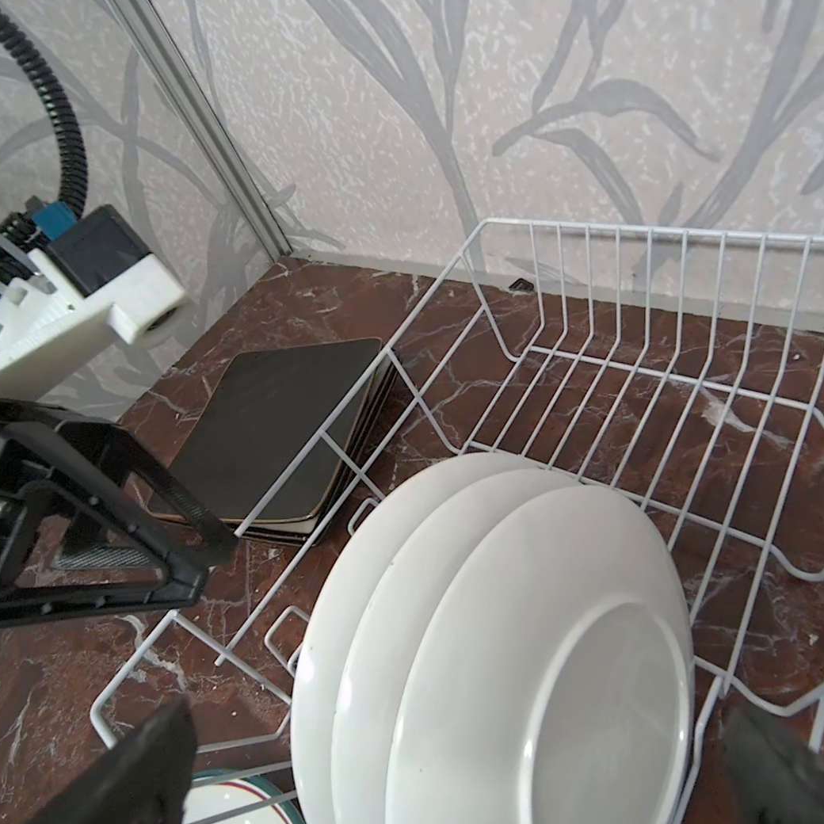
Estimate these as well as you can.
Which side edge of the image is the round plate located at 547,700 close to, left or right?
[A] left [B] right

B

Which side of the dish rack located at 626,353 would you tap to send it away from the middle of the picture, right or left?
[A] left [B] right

A

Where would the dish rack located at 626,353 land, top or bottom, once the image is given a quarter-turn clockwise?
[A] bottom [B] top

A

